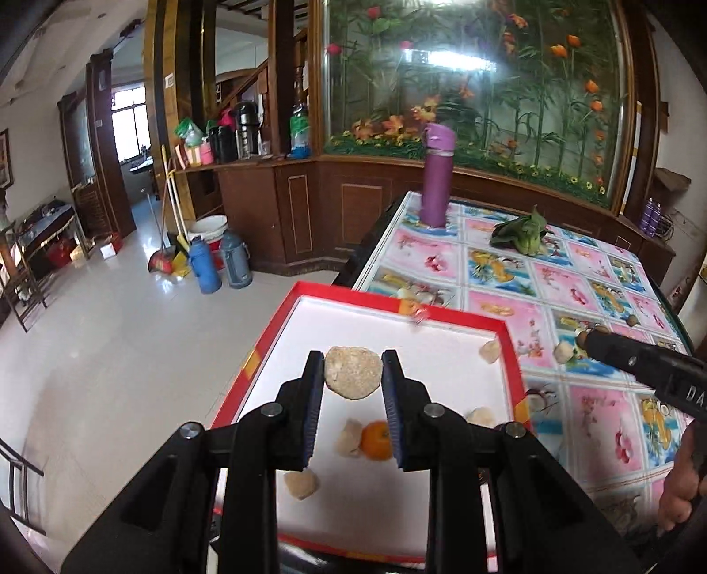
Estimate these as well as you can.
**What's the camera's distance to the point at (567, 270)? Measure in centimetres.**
44.0 cm

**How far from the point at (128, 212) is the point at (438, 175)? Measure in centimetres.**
360.1 cm

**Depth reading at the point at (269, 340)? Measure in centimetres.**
26.5 cm

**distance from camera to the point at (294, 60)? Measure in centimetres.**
113.7 cm

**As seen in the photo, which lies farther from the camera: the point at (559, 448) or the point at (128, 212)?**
the point at (128, 212)

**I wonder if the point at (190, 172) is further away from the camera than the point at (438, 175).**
yes

